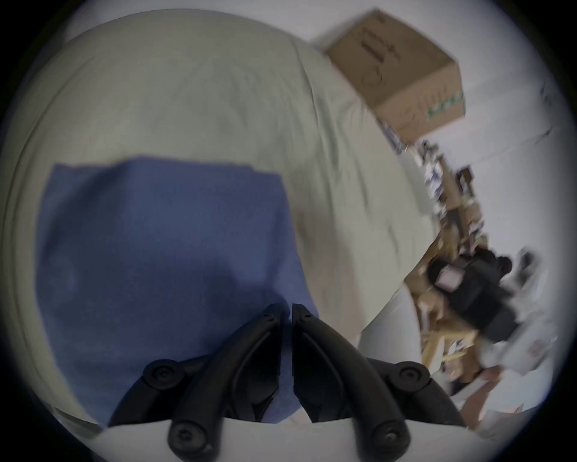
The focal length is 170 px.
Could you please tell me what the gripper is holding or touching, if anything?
The gripper's fingers are at the blue cloth, but it isn't clear whether they are gripping it.
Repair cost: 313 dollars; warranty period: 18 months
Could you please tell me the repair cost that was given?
The repair cost is 313 dollars.
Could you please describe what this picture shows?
A wide-angle view from a gripper shows a blue cloth lying on a pale, rounded fabric-covered surface, with a cardboard box, a blurry black and white device and some clutter off to the right.
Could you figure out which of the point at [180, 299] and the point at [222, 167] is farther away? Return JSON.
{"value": "point at [222, 167]"}
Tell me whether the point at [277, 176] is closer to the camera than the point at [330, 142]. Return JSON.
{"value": true}
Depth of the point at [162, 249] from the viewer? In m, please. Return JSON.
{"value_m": 0.094}
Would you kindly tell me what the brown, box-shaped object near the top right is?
It is a cardboard box.
